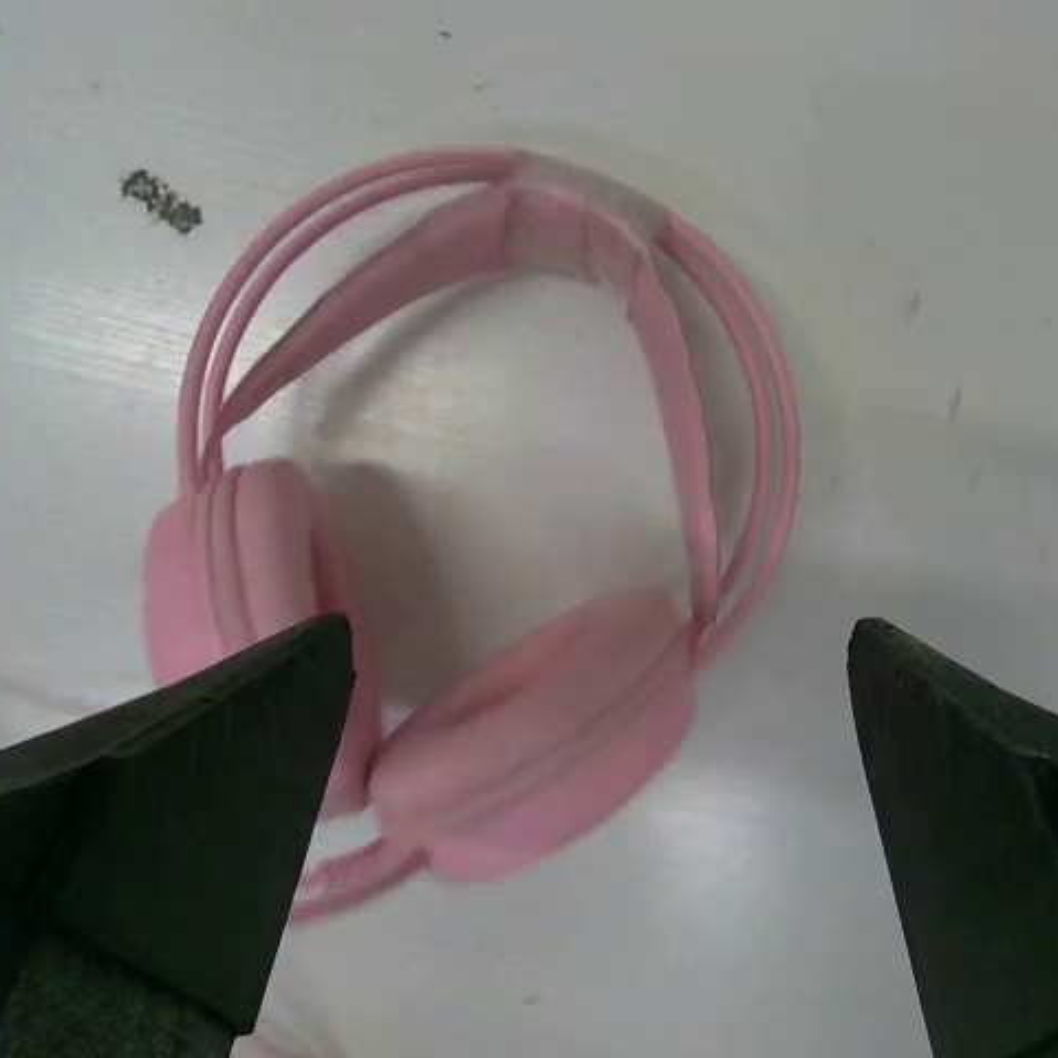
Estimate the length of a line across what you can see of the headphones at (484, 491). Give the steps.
Actual size ≈ 21.8 cm
Endpoints: (157, 681), (771, 325)
Size in the image = √((771 − 157)² + (681 − 325)²) = 710 px
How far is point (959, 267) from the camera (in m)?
0.302
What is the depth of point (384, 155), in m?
0.294
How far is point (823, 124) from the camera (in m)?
0.296
